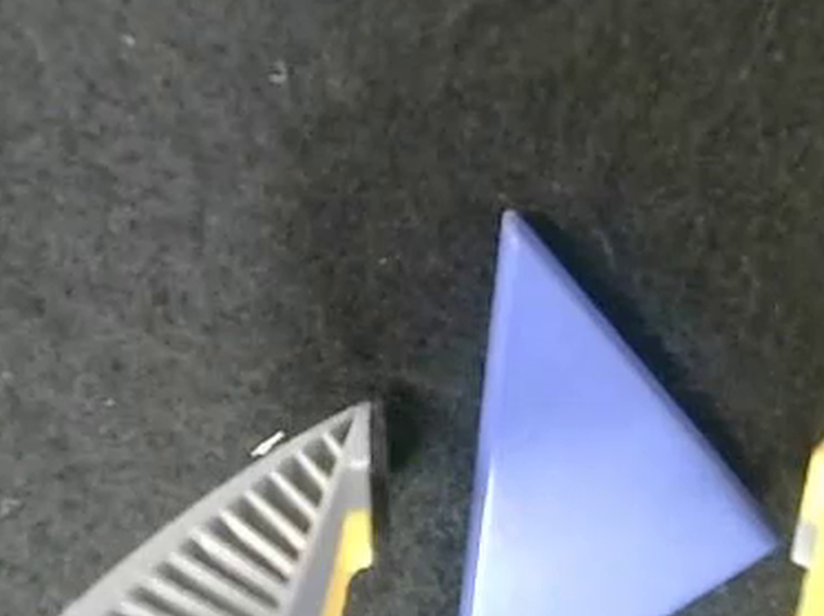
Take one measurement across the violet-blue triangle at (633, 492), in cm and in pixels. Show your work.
Actual size ≈ 3.3 cm
Opposite edges: (473, 475), (758, 506)
Apparent size = √((758 - 473)² + (506 - 475)²) = 287 px
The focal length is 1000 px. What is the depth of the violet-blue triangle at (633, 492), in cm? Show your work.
Depth = focal length × actual size / apparent size = 1000 × 3.3 / 287 = 11.5 cm
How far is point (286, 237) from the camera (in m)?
0.114
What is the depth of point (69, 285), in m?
0.118
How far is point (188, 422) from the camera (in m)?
0.123
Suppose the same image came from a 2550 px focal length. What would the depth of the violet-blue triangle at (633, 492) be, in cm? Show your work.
Depth = focal length × actual size / apparent size = 2550 × 3.3 / 287 = 29.3 cm
